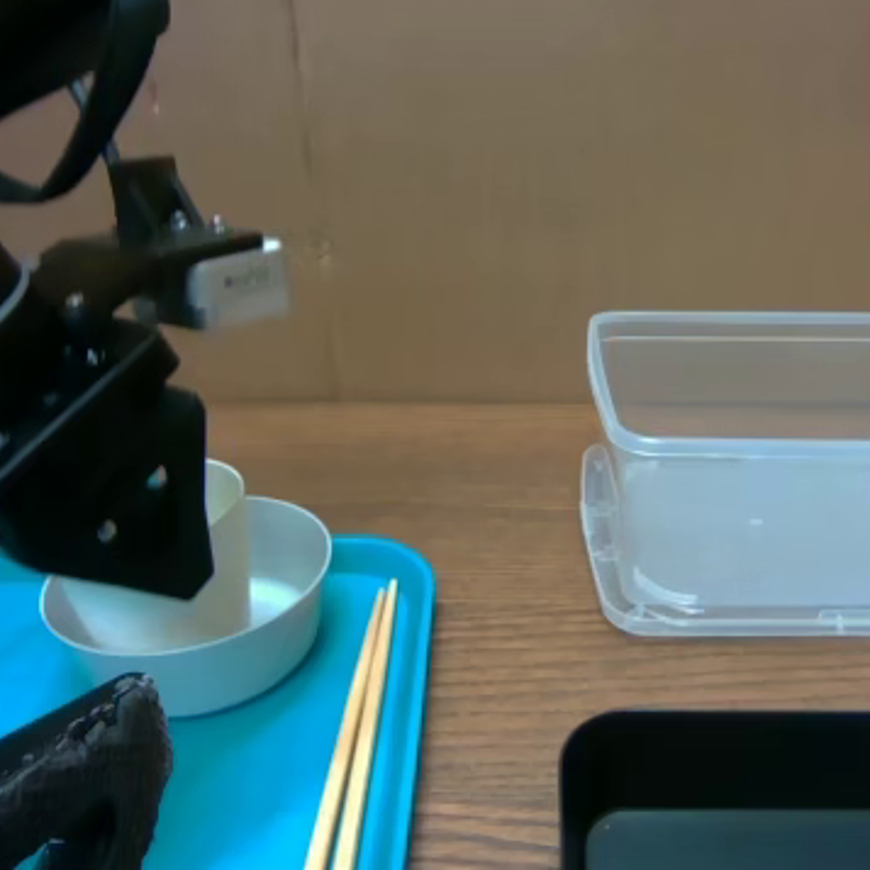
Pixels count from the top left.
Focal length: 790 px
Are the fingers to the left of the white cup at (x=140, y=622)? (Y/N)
N

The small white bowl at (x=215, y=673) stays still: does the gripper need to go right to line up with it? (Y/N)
N

